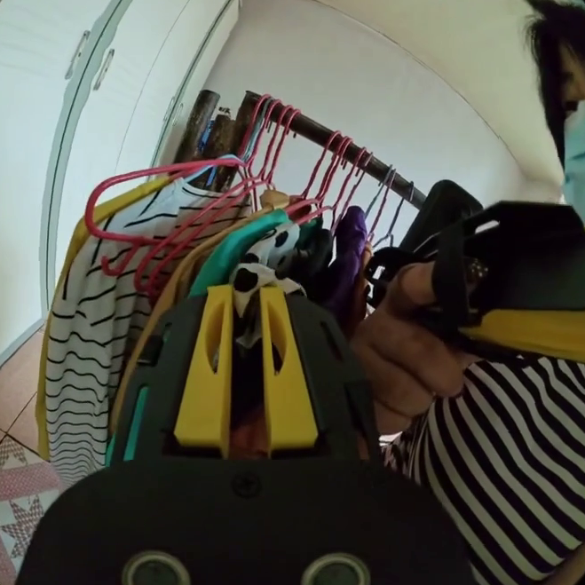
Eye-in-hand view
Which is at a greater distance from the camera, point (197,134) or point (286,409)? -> Point (197,134) lies farther out.
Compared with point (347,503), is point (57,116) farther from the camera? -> yes
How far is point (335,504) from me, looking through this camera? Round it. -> Depth: 4 cm.
